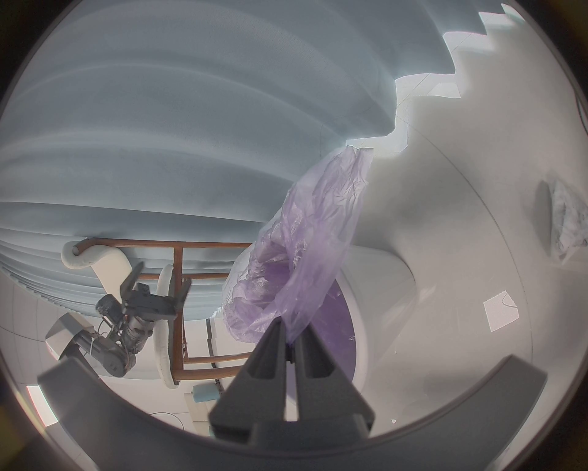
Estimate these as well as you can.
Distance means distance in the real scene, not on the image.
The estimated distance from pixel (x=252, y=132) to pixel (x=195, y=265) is 0.65 m.
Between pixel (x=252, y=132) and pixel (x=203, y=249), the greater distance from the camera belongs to pixel (x=203, y=249).
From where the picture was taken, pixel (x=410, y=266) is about 0.26 m away.
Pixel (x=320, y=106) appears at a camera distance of 0.24 m.
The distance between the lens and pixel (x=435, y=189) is 0.22 m.
